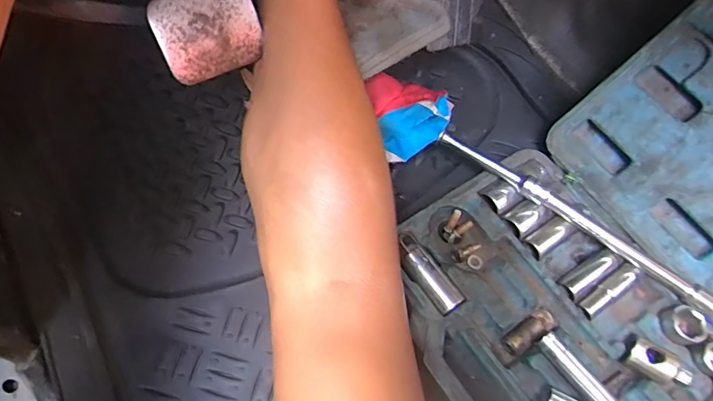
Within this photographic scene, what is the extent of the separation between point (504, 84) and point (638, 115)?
0.455 feet

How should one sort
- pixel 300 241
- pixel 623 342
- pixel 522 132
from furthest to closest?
1. pixel 522 132
2. pixel 623 342
3. pixel 300 241

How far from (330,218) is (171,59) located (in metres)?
0.13

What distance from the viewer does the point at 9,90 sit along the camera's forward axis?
32.7cm

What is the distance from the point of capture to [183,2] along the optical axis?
0.25 meters

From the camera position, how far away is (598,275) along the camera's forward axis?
1.094ft

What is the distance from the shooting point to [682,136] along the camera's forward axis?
333mm

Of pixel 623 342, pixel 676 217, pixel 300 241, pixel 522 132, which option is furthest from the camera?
pixel 522 132

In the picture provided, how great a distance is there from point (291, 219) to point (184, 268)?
5.69 inches

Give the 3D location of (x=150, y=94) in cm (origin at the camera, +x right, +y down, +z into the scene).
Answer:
(-17.3, -8.9, 37.8)

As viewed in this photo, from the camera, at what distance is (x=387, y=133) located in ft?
1.19

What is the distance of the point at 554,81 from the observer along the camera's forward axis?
0.45 meters

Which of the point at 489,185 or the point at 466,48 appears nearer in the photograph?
the point at 489,185

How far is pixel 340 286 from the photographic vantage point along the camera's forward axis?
24.6 cm

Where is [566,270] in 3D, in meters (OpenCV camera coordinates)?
(0.160, 0.053, 0.344)

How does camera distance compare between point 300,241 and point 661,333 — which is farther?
point 661,333

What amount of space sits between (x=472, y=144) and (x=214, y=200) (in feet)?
0.79

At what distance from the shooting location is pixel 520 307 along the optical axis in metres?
0.33

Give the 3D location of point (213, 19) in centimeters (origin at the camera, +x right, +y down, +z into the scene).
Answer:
(-8.2, -10.4, 26.0)

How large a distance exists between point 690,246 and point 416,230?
212 mm

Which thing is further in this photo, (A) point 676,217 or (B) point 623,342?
(A) point 676,217

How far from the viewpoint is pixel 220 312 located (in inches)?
13.38

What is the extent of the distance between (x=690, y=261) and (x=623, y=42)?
0.685 feet
